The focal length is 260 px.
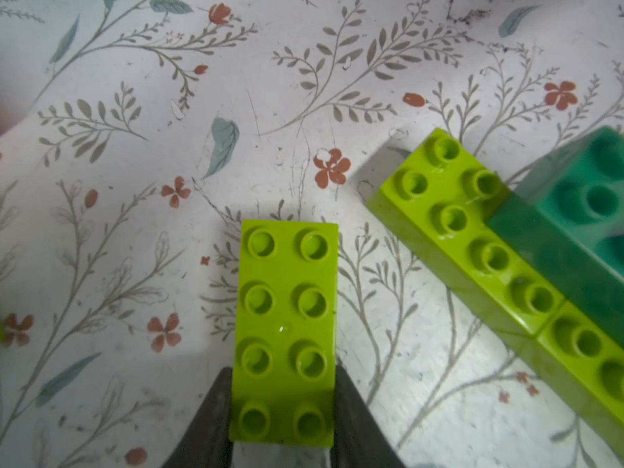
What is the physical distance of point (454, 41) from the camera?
120 millimetres

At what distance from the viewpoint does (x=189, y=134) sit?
0.109 metres

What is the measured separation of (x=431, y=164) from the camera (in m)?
0.093

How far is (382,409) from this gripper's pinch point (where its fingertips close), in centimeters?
3.5

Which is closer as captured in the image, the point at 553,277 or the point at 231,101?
the point at 553,277

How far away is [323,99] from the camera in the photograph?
114mm

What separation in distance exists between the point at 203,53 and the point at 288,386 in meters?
0.133

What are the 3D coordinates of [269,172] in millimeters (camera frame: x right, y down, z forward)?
(-18, -24, 107)

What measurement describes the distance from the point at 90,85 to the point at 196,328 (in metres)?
0.115

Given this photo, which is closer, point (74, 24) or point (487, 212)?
point (487, 212)

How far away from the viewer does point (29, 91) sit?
109 mm

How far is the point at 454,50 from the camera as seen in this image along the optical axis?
12.0 centimetres

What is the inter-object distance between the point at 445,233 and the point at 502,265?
0.018 metres

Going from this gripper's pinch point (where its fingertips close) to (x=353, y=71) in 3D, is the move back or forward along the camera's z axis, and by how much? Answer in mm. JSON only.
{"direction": "forward", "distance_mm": 21}

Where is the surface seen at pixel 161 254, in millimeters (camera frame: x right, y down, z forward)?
(-61, 8, 100)

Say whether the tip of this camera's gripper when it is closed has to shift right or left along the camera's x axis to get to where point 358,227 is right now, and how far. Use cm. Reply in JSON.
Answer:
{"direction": "right", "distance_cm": 2.7}

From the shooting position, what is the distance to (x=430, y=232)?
9.0cm

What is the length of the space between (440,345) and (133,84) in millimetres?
164

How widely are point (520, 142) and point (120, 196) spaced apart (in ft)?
0.540

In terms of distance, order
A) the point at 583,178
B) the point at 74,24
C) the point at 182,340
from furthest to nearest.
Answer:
the point at 74,24 > the point at 182,340 > the point at 583,178

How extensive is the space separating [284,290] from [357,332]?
34 mm

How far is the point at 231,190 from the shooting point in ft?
0.346

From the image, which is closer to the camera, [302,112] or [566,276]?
[566,276]

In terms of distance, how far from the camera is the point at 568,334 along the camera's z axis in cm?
8.5

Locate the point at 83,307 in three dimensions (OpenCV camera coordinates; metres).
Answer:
(-0.091, 0.027, 0.095)

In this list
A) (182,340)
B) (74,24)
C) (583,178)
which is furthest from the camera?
(74,24)

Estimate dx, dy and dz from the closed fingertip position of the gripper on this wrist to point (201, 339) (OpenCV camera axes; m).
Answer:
(-0.032, -0.012, 0.000)
